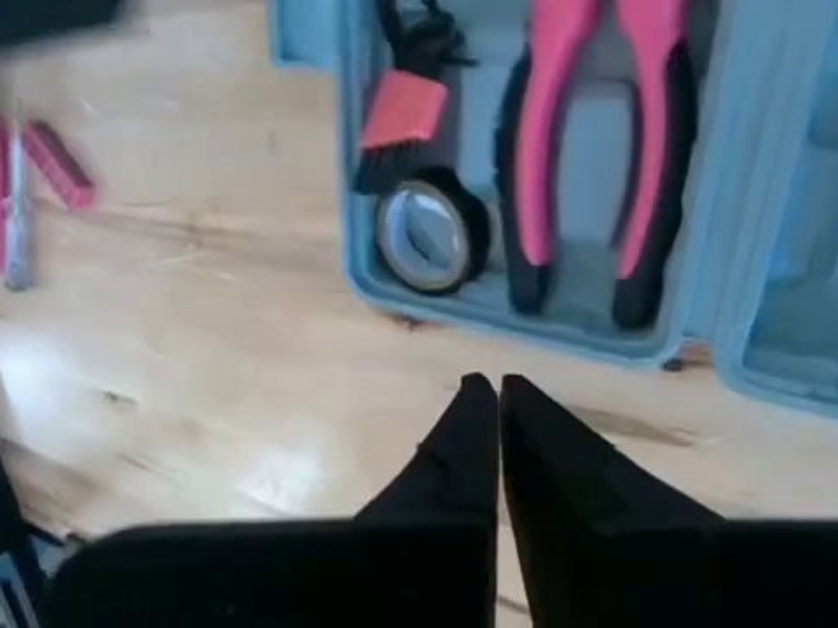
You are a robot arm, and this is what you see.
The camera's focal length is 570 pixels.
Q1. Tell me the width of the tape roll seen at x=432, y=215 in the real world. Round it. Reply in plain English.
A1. The true width of the tape roll seen at x=432, y=215 is 4cm.

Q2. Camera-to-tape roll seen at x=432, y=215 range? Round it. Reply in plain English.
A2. From the lens, the tape roll seen at x=432, y=215 is about 20cm away.

